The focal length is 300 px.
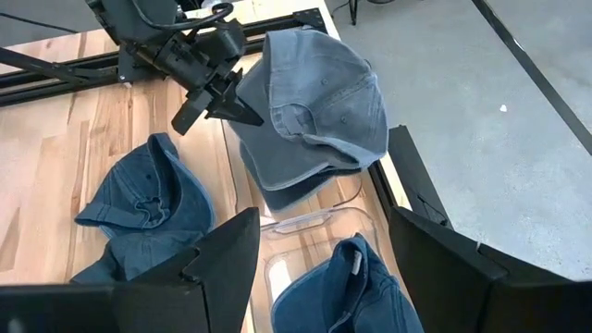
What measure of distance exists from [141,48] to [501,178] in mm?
1601

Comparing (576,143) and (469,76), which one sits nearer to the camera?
(576,143)

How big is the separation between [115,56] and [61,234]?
39.0cm

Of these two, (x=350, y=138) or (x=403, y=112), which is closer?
(x=350, y=138)

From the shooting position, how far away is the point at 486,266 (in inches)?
2.48

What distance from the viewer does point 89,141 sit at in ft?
1.894

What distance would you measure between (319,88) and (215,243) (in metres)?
0.382

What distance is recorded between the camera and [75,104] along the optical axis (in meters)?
0.620

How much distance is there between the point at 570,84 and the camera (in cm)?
165.8

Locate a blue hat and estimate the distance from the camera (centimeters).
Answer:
(356, 287), 37.2 centimeters

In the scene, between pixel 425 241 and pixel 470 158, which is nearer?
pixel 425 241

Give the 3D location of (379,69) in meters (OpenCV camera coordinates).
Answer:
(0.473, -0.586, 1.790)

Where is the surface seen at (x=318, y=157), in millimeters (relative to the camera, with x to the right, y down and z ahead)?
(23, -13, 381)

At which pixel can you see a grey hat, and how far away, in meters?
(319, 88), 0.430 meters

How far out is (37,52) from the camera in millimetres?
692

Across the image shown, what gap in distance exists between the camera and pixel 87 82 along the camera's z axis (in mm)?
626

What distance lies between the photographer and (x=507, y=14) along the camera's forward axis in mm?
1943

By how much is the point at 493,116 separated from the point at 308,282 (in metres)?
1.642

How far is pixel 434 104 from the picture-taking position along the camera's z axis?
1.655 metres
